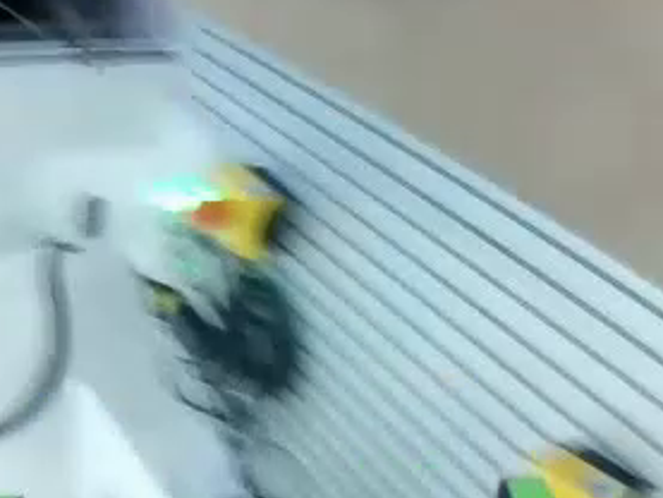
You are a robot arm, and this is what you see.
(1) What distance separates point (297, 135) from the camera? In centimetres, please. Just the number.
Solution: 90
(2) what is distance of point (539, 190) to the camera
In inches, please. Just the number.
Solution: 19
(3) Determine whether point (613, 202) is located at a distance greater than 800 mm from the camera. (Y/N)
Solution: N.
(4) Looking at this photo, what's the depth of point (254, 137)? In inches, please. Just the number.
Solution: 38
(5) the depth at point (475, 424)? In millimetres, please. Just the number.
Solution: 748
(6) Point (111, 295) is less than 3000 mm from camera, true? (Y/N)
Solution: Y.
